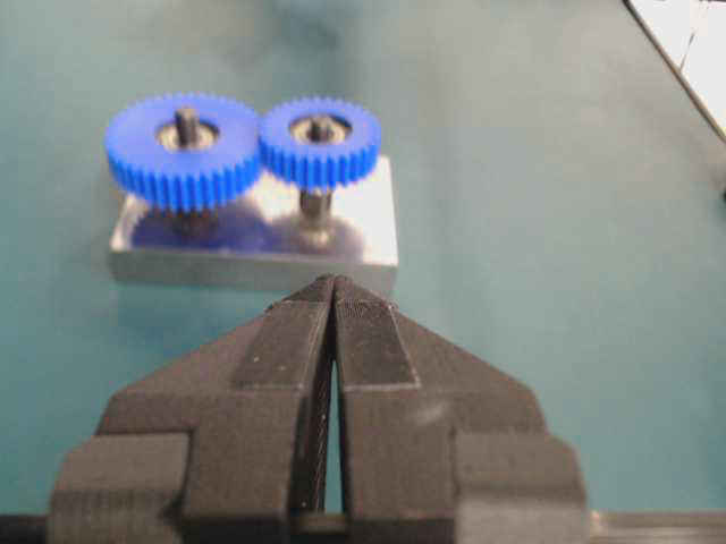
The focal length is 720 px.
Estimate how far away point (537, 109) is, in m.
0.567
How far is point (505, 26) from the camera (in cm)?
67.9
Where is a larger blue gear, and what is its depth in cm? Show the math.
Pixel: (187, 180)
Edge pixels: (107, 153), (258, 153)
Span in pixels = 258 - 107 = 151 px
True span ≈ 7.6 cm
Distance = focal length * true span / span in pixels = 720 * 7.6 / 151 = 36.2 cm
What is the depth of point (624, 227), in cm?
46.3
